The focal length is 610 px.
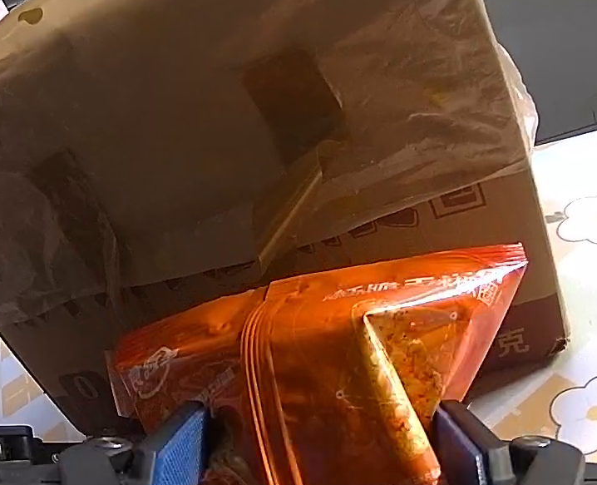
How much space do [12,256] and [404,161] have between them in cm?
19.3

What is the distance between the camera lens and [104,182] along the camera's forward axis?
24.6 centimetres

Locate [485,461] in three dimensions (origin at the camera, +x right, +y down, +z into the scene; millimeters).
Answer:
(32, 37, 97)

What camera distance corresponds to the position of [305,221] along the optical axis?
0.23 m

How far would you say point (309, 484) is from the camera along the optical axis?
0.399 ft

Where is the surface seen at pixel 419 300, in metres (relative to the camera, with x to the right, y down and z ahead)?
(0.025, 0.012, 0.128)

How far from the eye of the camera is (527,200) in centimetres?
21.9

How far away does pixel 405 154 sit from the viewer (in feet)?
0.71

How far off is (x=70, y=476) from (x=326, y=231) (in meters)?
0.17

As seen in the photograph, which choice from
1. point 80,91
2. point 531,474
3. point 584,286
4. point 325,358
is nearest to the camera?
point 531,474

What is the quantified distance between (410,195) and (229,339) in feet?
0.37

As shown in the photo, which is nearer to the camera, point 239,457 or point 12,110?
point 239,457

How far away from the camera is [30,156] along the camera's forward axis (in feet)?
0.81

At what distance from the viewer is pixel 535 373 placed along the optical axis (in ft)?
0.83

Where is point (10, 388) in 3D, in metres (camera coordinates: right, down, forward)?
(-0.242, 0.120, 0.472)

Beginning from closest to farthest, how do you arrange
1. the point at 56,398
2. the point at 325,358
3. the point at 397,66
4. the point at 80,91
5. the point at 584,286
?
the point at 325,358 < the point at 397,66 < the point at 80,91 < the point at 584,286 < the point at 56,398

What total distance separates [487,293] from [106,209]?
0.568ft

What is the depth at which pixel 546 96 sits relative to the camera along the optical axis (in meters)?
1.41

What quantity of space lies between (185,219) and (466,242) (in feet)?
0.36

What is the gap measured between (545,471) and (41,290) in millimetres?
266

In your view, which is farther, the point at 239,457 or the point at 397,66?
the point at 397,66

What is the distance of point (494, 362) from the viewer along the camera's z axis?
261 mm

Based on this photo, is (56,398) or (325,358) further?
(56,398)
